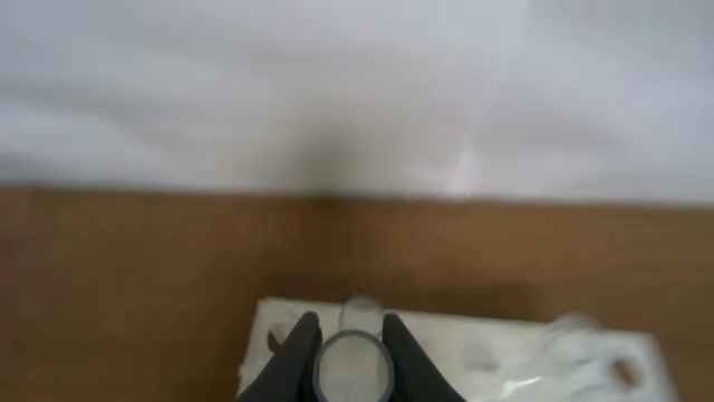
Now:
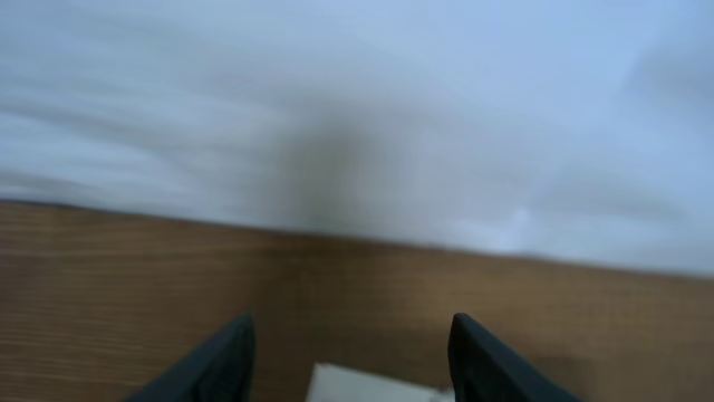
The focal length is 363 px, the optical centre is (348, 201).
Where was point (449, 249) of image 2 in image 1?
[409, 198]
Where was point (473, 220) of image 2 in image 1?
[427, 166]
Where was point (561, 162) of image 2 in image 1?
[499, 99]
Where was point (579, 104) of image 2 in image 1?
[505, 38]
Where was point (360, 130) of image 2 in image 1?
[305, 80]
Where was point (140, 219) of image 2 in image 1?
[111, 190]
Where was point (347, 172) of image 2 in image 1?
[300, 125]
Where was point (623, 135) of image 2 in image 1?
[551, 67]
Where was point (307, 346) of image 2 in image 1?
[275, 293]
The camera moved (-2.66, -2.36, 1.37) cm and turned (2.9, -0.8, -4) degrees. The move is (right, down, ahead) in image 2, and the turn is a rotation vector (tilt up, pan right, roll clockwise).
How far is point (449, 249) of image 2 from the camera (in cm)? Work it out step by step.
Same point in image 1: (409, 198)
Lens distortion: small
With the camera's turn undone = (409, 198) rotated by (-2.9, 0.8, 4) degrees = (414, 221)
Parallax in x = 414 - 449 = -35 px
Pixels from centre = 414 - 348 = 66 px
Depth = (focal length · move right - pixels from centre · move ahead) / parallax = (363 · (-2.66) - 66 · 1.37) / (-35) = (-965.58 - 90.42) / (-35) = -1056 / (-35) = 30.2 cm
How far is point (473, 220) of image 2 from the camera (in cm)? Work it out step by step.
Same point in image 1: (427, 166)
Lens distortion: small
With the camera's turn undone = (427, 166) rotated by (-2.9, 0.8, 4) degrees = (434, 190)
Parallax in x = 434 - 473 = -39 px
Pixels from centre = 434 - 348 = 86 px
Depth = (focal length · move right - pixels from centre · move ahead) / parallax = (363 · (-2.66) - 86 · 1.37) / (-39) = (-965.58 - 117.82) / (-39) = -1083.4 / (-39) = 27.8 cm
